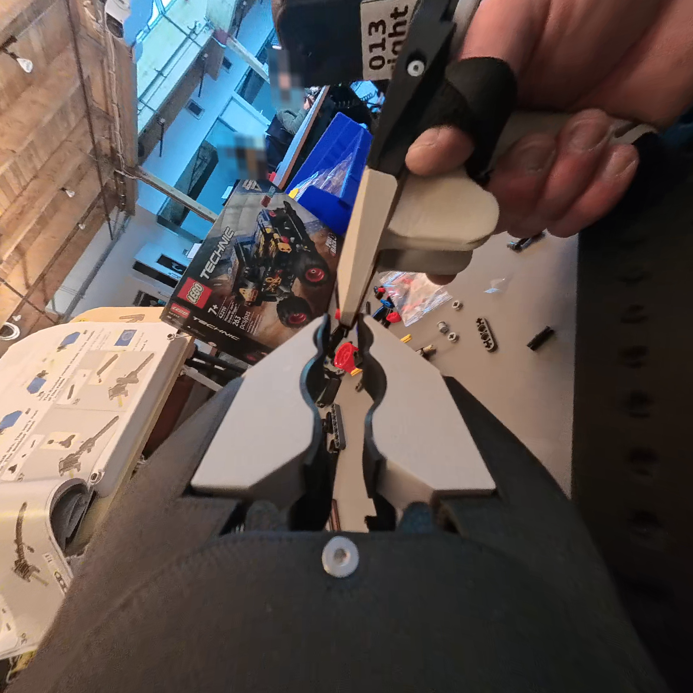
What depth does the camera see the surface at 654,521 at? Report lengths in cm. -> 10.3
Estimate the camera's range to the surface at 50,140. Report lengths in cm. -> 413.6
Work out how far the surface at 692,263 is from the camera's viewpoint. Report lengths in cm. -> 12.4
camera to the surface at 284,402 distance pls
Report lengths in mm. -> 85
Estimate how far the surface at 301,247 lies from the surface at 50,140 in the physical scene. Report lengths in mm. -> 6100
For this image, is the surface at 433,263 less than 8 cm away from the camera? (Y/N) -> N
